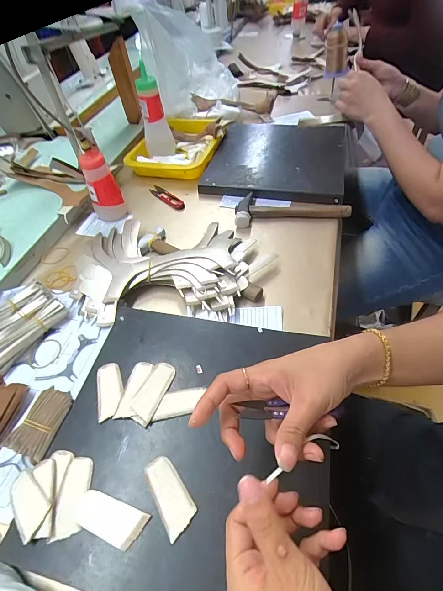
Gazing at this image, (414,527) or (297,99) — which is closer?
(414,527)

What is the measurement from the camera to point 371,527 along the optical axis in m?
0.350

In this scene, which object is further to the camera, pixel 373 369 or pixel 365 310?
pixel 365 310

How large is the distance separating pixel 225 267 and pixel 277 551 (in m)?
0.351

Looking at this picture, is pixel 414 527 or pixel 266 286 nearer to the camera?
pixel 414 527

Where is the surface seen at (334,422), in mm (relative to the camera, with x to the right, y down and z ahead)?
(93, 104, 259)

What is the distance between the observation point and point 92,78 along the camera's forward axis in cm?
107.3

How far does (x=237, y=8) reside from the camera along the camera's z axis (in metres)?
1.496

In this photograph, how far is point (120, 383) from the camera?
1.299 feet

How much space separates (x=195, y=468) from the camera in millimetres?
330

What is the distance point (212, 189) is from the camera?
67.1cm

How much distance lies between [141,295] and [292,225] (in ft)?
1.020

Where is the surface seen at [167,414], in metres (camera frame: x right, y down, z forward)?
(-0.063, 0.138, 0.367)

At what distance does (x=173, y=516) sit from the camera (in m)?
0.306

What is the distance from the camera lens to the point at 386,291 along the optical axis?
690mm

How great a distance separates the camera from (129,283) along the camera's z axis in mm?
496

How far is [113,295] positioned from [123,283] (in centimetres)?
2.5

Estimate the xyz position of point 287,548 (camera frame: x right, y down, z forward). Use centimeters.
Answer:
(4.0, 15.5, 19.3)

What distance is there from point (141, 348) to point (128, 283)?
117mm

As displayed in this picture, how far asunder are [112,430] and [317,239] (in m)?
0.457

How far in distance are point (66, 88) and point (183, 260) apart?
3.260 ft

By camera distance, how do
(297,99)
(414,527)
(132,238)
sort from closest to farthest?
(414,527) → (132,238) → (297,99)

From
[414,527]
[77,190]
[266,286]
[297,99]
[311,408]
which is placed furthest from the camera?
[297,99]
